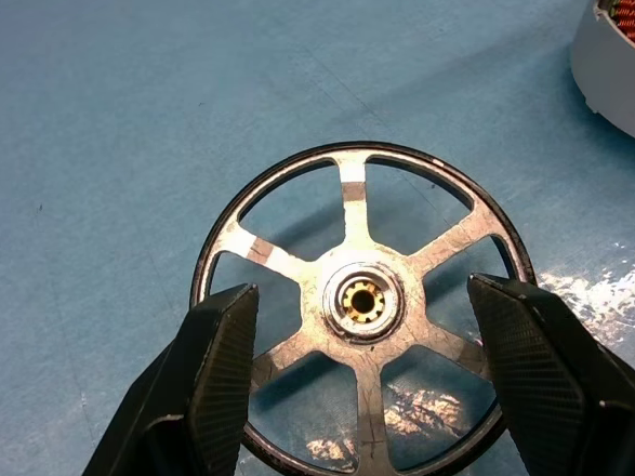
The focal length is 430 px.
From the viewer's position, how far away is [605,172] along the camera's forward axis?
0.144 m

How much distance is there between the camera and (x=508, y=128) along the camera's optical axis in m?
0.159

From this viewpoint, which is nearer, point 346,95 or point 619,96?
point 619,96

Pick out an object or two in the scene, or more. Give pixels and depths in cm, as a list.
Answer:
- shiny silver spoked rotor (359, 303): 10.2 cm

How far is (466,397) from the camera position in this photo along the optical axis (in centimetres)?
11.4

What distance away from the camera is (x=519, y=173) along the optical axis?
5.84 inches

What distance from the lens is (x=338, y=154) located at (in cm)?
11.4

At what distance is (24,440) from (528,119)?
208 millimetres

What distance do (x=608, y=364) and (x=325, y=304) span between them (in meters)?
0.057

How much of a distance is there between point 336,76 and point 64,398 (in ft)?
0.534

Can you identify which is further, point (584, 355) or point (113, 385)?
point (113, 385)

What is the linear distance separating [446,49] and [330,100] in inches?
2.22

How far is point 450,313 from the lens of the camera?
124 mm

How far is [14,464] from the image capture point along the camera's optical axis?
0.136 meters

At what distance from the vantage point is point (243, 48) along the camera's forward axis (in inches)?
8.34

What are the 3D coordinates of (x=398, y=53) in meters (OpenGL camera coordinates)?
(0.036, 0.082, -0.189)

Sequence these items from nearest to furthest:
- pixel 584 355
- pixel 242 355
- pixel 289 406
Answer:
pixel 584 355, pixel 242 355, pixel 289 406

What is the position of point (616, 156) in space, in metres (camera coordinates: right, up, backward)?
(0.105, 0.029, -0.147)
